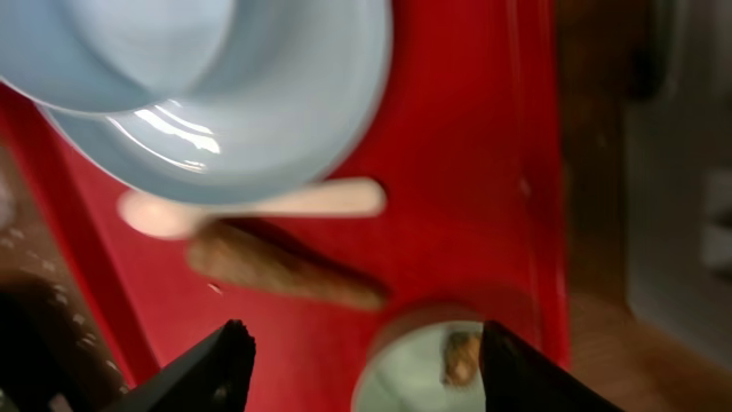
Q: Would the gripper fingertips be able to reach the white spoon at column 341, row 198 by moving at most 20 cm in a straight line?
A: yes
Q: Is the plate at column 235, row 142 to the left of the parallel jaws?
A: yes
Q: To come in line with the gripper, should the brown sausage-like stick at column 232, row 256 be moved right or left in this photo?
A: right
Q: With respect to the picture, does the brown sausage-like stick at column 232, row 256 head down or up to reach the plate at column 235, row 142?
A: up
